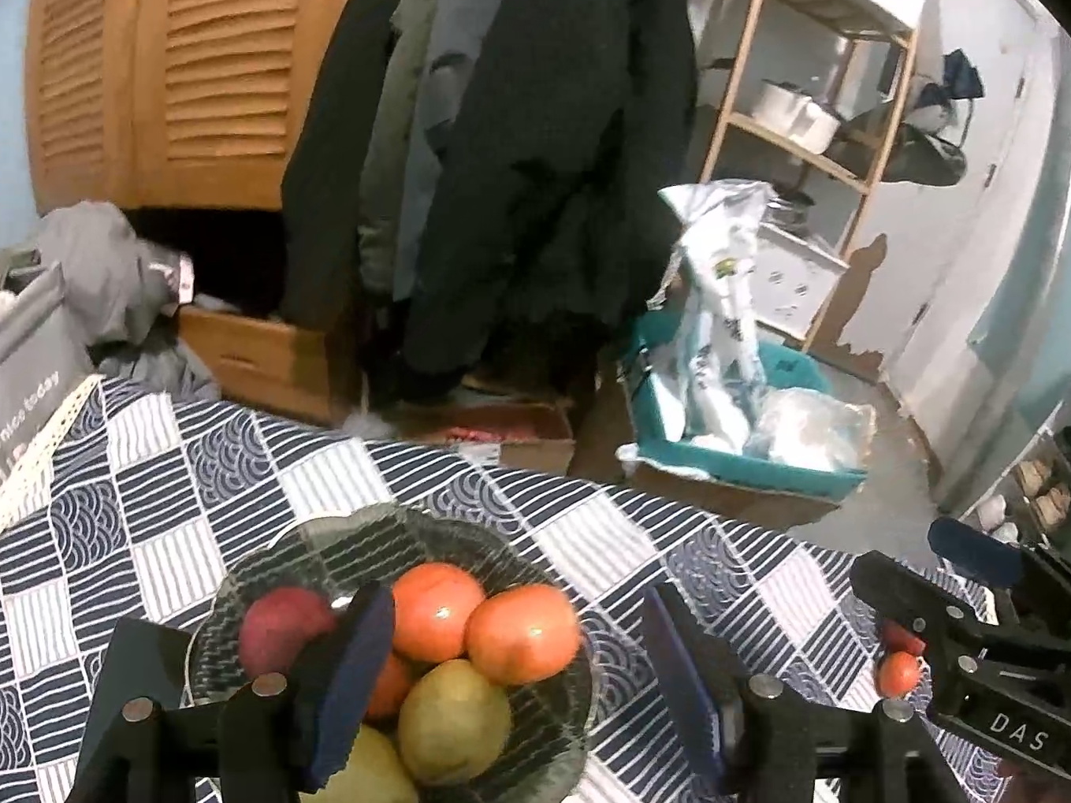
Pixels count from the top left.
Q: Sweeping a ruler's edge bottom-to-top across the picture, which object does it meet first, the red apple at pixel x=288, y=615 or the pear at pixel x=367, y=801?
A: the pear
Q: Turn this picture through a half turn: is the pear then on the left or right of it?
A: right
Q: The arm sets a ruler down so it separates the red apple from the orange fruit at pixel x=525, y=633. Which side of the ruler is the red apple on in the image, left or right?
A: left
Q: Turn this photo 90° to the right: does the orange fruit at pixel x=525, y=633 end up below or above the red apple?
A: below
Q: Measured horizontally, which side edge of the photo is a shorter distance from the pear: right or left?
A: left
